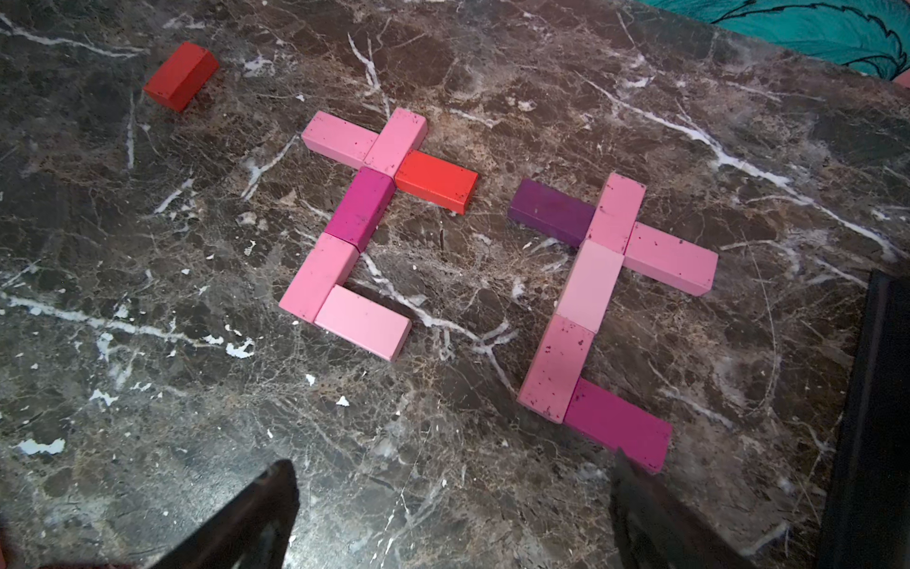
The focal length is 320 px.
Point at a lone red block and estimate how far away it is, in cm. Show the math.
Pixel: (181, 74)
Edges: (159, 103), (205, 49)
Apparent size = sqrt((205 - 159)^2 + (103 - 49)^2) = 71 px
Real size: about 6.4 cm
Depth = focal length * real size / apparent size = 320 * 6.4 / 71 = 28.8 cm
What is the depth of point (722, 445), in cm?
20.7
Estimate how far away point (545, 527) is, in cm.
19.5
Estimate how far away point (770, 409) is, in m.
0.21
